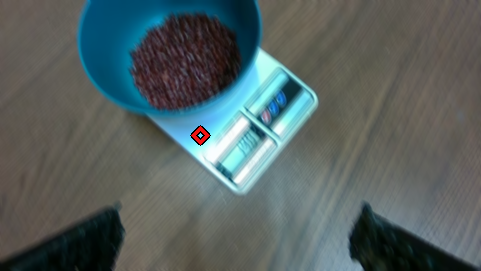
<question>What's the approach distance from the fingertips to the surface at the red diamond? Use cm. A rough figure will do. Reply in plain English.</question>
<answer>The surface at the red diamond: 18 centimetres.</answer>
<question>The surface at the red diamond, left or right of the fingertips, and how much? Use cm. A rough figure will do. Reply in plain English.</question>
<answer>It's 5 centimetres to the left.</answer>
